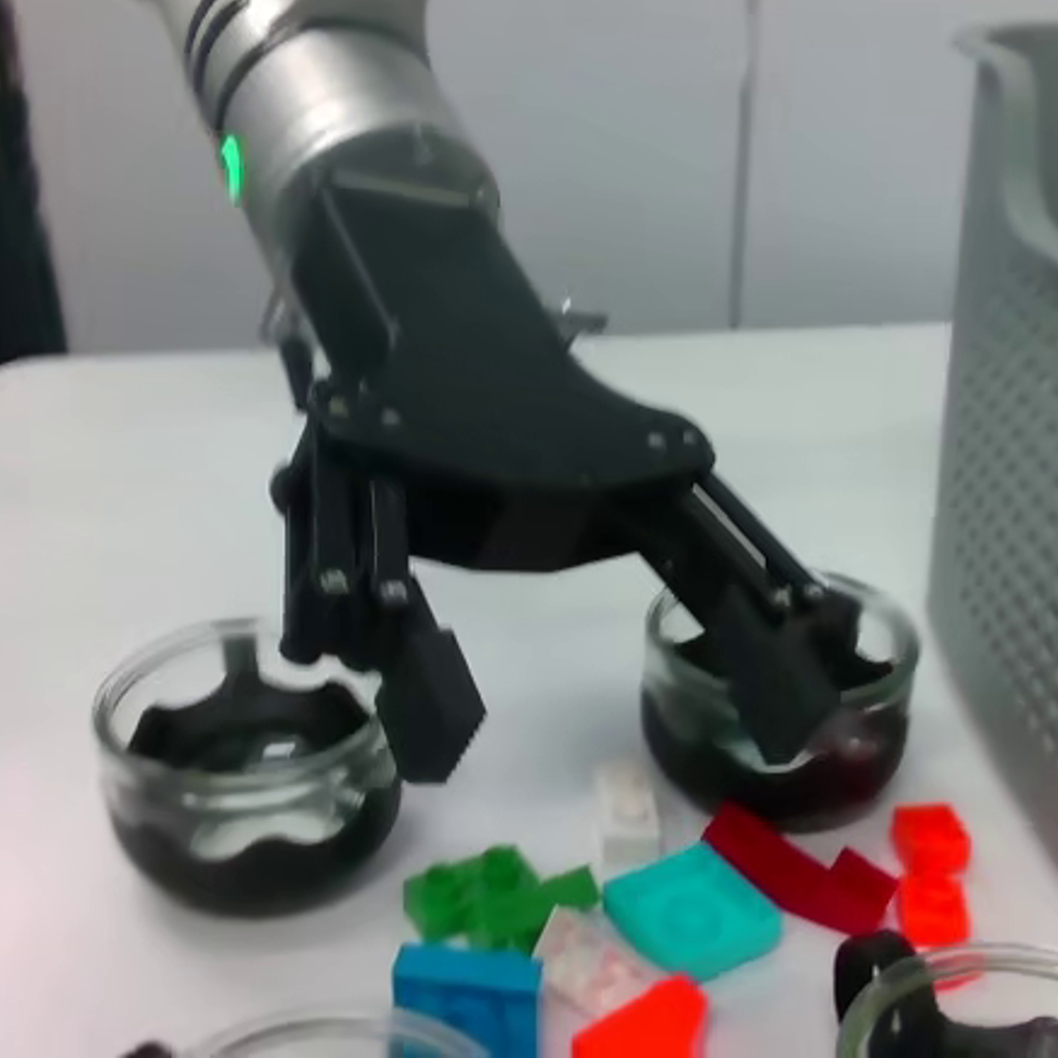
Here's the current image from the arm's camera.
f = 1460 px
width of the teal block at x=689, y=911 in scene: 3 cm.
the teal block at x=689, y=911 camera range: 36 cm.
